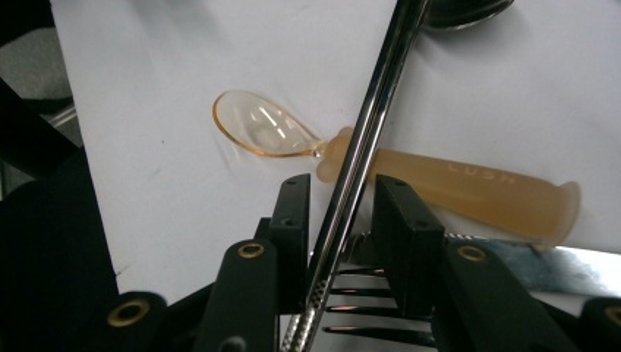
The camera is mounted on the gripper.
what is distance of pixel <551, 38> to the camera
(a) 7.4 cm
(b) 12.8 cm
b
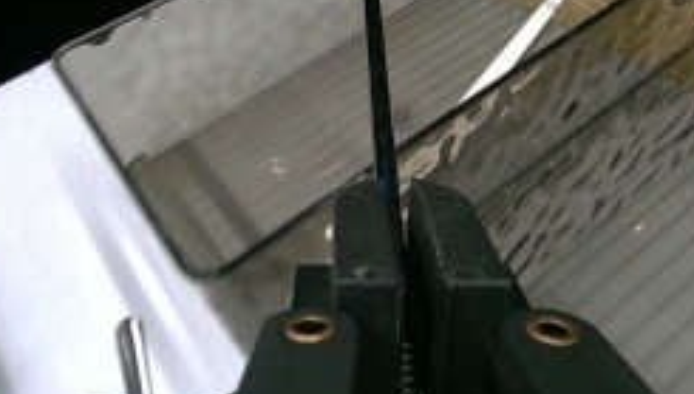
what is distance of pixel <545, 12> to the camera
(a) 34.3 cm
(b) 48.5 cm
a
